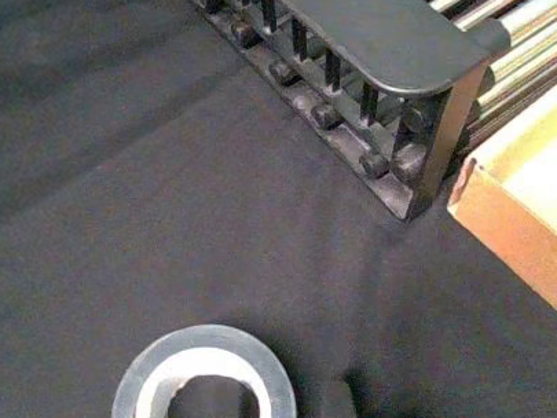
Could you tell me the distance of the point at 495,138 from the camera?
186mm

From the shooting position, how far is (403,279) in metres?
0.20

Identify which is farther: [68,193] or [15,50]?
[15,50]

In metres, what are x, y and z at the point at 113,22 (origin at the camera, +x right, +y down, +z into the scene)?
(-0.087, -0.098, 0.287)

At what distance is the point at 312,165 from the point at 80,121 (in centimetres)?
11.3

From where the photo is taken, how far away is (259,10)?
0.24 meters

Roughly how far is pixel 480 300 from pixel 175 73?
0.566 ft

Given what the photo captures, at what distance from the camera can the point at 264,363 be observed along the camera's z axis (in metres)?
0.17

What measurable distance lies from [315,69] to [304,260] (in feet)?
0.26

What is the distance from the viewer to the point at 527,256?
19.4 cm

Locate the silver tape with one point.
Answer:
[206,413]

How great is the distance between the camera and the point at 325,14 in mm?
155

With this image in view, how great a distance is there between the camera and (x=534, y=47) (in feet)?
0.59

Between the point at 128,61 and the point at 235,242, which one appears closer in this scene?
the point at 235,242

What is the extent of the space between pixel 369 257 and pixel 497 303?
4.9 cm

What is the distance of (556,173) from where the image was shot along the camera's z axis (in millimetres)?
221

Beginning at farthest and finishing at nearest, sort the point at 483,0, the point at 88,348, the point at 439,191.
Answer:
the point at 483,0 > the point at 439,191 > the point at 88,348

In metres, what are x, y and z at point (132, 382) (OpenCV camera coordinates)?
(-0.047, 0.056, 0.169)
